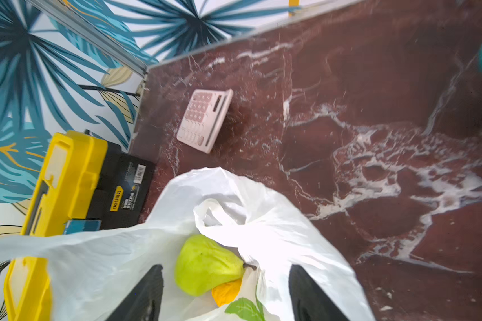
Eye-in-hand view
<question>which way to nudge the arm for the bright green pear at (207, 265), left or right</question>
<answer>From what I can see, left.</answer>
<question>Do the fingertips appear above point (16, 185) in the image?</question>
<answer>No.</answer>
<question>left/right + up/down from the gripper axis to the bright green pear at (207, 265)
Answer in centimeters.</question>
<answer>Move 2.0 cm to the left and 9.8 cm down.</answer>
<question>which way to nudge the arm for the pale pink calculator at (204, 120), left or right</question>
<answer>From what I can see, left.</answer>
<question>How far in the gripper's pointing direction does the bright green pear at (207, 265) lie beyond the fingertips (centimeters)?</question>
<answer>The bright green pear at (207, 265): 8.0 cm.</answer>
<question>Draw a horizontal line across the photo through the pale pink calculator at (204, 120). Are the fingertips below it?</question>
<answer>Yes.</answer>
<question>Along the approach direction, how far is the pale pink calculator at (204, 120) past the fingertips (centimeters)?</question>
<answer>The pale pink calculator at (204, 120): 32.7 cm.</answer>
